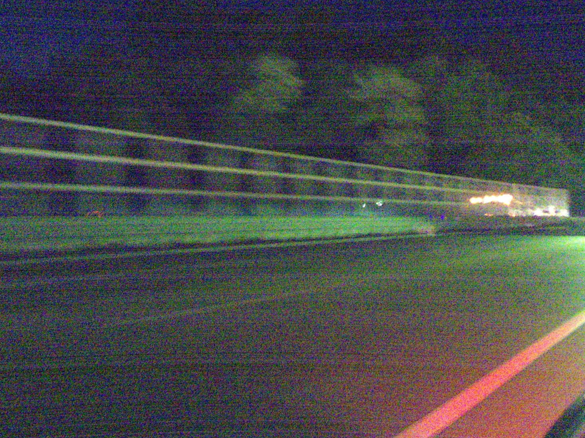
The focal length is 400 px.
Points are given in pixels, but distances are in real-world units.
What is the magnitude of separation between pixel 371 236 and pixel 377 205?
34.4ft

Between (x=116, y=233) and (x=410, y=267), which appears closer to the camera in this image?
(x=410, y=267)

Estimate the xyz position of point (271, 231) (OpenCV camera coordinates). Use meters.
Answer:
(-0.92, 0.52, 17.04)

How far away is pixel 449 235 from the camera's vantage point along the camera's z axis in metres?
24.6

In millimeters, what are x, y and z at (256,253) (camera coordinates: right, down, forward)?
(-1222, 1106, 13346)

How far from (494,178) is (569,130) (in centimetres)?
4646

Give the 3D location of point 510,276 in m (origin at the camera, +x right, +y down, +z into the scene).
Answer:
(5.00, 1.26, 9.57)

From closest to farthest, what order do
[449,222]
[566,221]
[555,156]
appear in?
[449,222] < [566,221] < [555,156]

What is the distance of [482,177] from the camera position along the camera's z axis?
40.4 metres

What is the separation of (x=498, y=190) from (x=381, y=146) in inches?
444

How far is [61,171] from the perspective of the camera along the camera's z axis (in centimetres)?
2295

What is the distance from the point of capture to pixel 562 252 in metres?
15.3

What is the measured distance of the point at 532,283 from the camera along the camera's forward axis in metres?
8.66

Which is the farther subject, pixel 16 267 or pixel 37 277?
pixel 16 267

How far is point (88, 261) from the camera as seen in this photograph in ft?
34.8

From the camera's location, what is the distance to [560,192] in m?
46.6

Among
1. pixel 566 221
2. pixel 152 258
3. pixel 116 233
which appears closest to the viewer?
pixel 152 258

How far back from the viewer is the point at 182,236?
14.1 m

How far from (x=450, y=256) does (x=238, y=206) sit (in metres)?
16.3

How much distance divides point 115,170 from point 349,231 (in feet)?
45.0

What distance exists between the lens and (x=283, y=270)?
9650mm

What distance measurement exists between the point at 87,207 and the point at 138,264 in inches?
529

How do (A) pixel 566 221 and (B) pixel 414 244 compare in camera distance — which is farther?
(A) pixel 566 221
